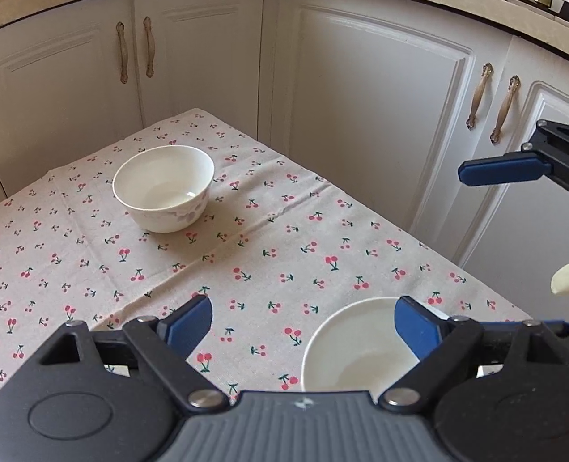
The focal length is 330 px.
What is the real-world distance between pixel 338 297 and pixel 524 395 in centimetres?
24.8

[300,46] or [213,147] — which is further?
[300,46]

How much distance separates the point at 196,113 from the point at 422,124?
0.46 m

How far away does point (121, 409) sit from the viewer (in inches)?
2.03

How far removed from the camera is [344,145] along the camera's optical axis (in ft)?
2.75

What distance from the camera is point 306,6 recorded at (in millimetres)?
682

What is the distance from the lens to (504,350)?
0.263ft

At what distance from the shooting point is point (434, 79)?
0.57 m

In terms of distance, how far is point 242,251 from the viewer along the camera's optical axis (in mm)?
327

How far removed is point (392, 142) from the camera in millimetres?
728

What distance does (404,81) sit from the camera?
2.049ft

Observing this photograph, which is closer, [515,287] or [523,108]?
[523,108]

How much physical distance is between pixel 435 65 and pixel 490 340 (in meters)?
0.64

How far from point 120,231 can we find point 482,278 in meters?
0.76

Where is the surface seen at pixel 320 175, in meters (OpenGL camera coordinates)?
(0.104, 0.162, -0.956)

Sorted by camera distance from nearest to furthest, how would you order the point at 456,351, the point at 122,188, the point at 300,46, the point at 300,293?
the point at 456,351
the point at 300,293
the point at 122,188
the point at 300,46

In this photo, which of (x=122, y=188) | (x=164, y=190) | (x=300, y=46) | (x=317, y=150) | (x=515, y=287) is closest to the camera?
(x=122, y=188)

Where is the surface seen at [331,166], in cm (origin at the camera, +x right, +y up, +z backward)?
(12.9, 18.0, -91.1)

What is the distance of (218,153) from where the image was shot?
44.6 centimetres

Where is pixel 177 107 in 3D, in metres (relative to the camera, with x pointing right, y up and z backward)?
(-0.276, 0.312, -0.778)

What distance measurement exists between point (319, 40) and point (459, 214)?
53.3cm

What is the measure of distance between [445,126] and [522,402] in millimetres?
684

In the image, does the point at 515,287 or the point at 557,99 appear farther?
the point at 515,287
